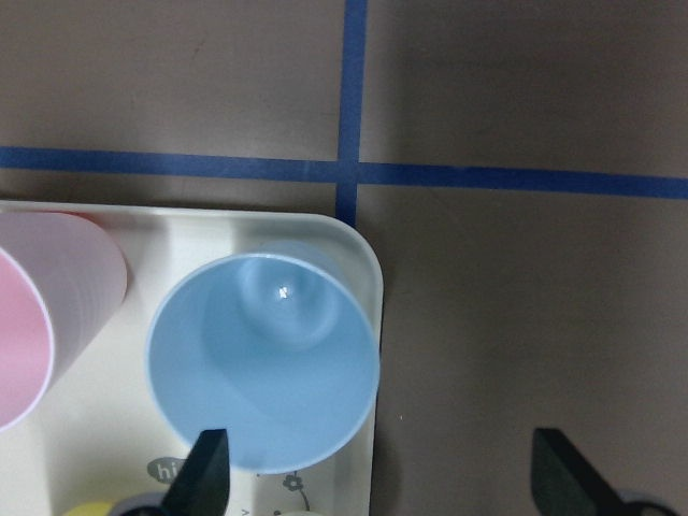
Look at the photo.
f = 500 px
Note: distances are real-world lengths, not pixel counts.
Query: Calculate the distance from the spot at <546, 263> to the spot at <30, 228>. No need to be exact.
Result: 22 cm
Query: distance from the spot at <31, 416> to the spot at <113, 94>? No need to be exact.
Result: 16 cm
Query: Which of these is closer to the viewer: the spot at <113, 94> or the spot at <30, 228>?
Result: the spot at <30, 228>
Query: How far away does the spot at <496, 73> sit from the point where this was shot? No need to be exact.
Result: 21 cm
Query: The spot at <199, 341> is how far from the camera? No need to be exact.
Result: 19 cm
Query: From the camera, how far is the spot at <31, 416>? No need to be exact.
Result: 24 cm
